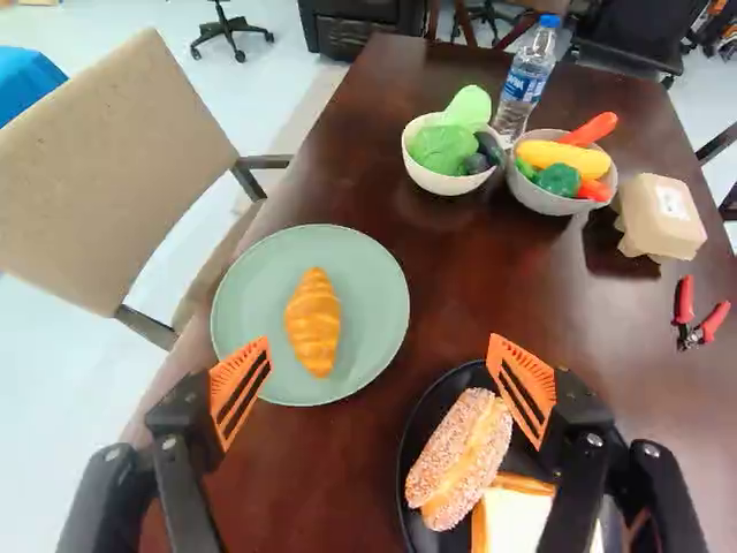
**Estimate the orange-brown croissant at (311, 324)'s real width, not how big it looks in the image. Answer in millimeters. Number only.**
68

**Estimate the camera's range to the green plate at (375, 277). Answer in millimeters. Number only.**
397

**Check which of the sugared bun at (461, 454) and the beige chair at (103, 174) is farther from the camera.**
beige chair

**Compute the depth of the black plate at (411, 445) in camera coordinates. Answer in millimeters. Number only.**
301

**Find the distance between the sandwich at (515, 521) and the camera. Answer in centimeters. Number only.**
24.2

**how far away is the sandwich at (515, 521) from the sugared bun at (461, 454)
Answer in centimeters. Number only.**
7.4

